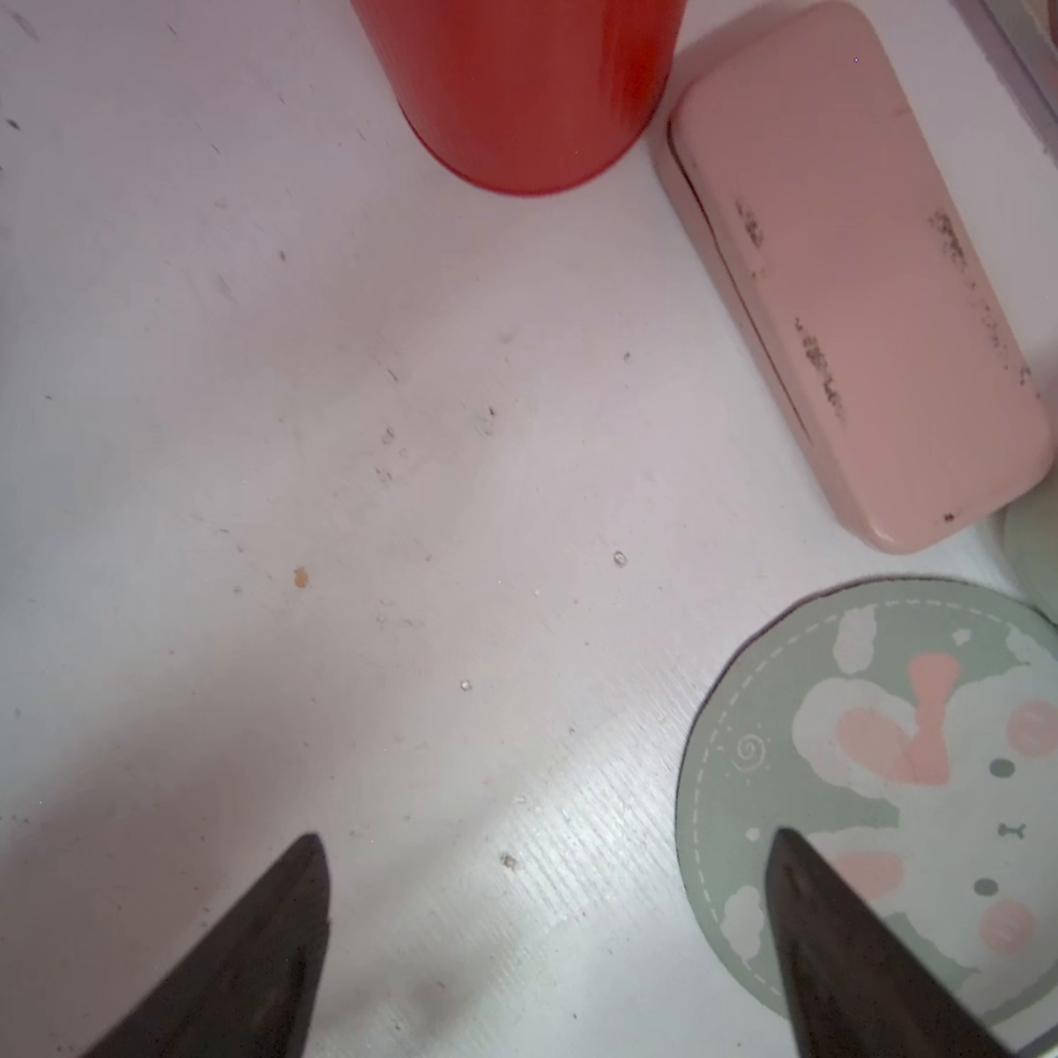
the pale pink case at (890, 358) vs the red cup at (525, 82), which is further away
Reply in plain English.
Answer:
From the camera's viewpoint, the farther of the pale pink case at (890, 358) and the red cup at (525, 82) is the pale pink case.
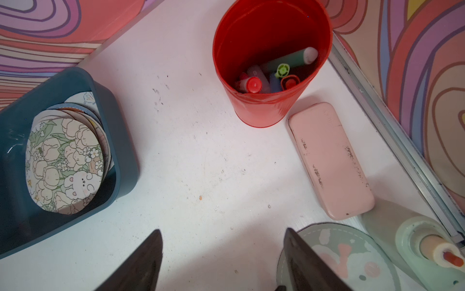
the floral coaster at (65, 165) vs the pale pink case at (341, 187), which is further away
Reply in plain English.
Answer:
From the camera's viewpoint, the farther of the floral coaster at (65, 165) and the pale pink case at (341, 187) is the floral coaster.
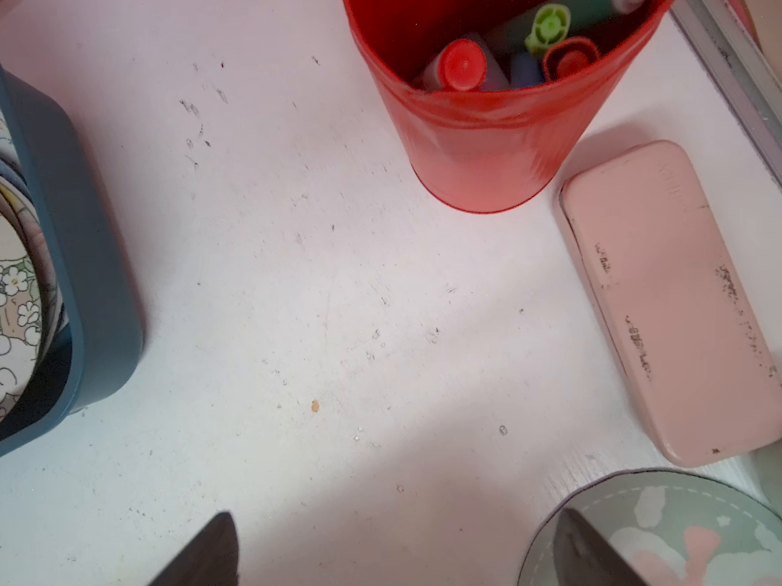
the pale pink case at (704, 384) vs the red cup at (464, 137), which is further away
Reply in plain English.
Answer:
From the camera's viewpoint, the farther of the pale pink case at (704, 384) and the red cup at (464, 137) is the pale pink case.
